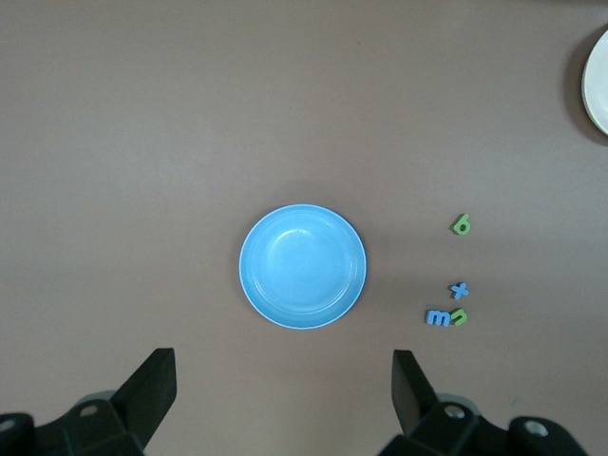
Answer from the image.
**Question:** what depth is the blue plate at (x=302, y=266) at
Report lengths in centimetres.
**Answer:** 59.7 cm

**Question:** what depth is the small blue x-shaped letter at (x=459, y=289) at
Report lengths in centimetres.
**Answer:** 60.8 cm

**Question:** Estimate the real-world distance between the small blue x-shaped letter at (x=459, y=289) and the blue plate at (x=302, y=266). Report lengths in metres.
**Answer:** 0.263 m

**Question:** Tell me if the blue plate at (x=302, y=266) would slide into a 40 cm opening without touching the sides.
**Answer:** yes

